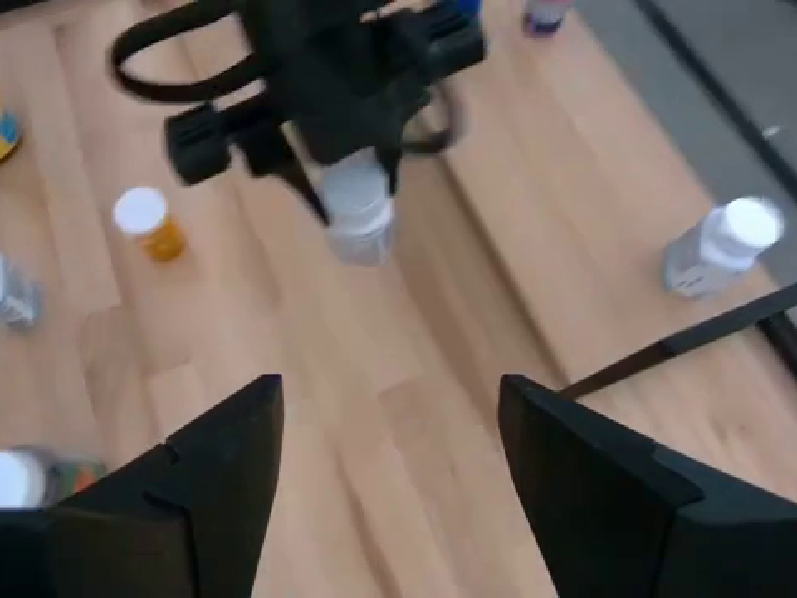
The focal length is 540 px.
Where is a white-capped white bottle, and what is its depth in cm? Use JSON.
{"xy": [356, 196], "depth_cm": 34.1}
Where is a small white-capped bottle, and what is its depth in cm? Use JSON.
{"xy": [713, 254], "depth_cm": 38.7}
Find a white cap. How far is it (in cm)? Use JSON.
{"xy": [2, 480], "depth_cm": 33.3}
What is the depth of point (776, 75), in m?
1.62
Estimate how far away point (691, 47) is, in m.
1.67
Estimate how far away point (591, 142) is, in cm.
49.7
